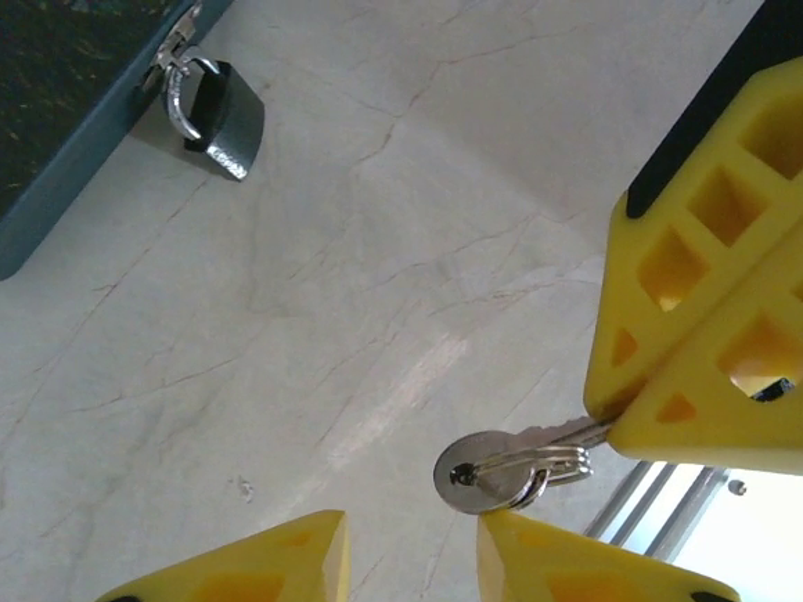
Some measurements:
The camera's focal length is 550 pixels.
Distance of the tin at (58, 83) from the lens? 11.8 cm.
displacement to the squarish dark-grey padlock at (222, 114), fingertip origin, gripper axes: Left 6.2 cm, then up 5.9 cm, then forward 12.2 cm.
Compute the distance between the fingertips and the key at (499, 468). 1.9 cm.
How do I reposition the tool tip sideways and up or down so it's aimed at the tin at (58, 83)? Left 7.8 cm, then up 7.0 cm.
